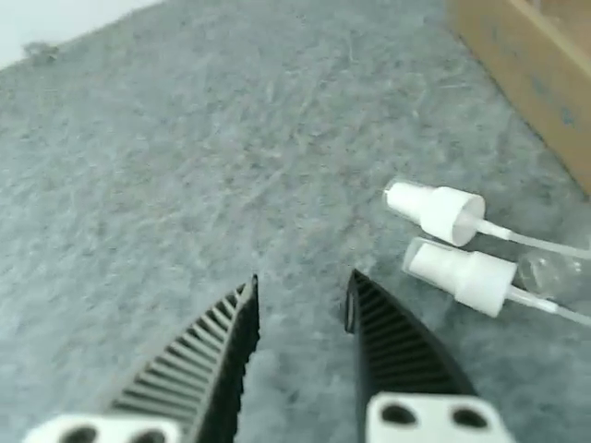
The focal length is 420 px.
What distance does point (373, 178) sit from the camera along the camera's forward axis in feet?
0.666

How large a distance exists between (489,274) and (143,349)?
0.139m

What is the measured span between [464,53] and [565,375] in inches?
7.36

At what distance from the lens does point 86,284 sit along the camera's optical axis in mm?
197

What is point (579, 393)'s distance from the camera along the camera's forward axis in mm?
145

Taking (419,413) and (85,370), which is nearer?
(419,413)

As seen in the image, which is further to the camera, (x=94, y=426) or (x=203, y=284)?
(x=203, y=284)

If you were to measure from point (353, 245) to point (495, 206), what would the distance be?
0.065 metres

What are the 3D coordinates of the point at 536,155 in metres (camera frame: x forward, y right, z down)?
(0.197, 0.116, -0.030)

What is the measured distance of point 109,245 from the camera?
0.679 ft

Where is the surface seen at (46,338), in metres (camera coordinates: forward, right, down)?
(0.187, -0.107, 0.053)

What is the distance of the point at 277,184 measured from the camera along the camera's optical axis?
0.691ft

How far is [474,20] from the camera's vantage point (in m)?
0.239

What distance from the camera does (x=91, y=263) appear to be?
0.203m

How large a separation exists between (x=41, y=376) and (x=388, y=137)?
0.195 meters

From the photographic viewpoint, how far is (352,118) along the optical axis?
0.232 metres

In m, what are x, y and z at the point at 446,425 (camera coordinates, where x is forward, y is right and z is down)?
(0.069, 0.026, 0.034)

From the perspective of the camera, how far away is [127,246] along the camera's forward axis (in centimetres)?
20.5

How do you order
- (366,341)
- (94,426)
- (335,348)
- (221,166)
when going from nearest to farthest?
(94,426) → (366,341) → (335,348) → (221,166)

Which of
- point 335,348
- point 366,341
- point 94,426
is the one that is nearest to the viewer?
point 94,426

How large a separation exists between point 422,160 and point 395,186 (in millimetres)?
33

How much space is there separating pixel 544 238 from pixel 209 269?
0.143 m

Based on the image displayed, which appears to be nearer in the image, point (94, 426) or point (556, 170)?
point (94, 426)
